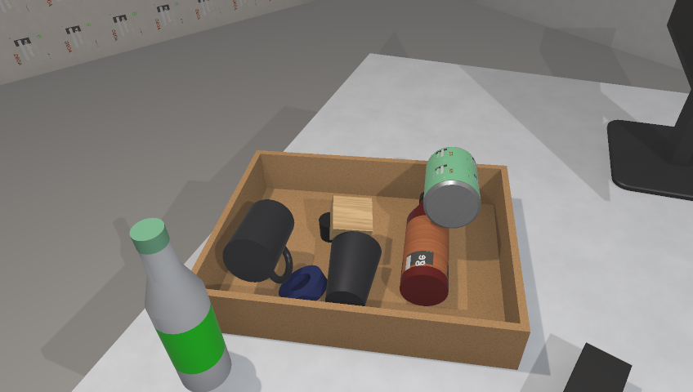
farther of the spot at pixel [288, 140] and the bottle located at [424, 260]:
the spot at pixel [288, 140]
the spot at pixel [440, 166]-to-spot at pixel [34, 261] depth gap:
1302 mm
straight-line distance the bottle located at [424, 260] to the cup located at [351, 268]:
93 mm
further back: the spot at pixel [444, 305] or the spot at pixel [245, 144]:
the spot at pixel [245, 144]
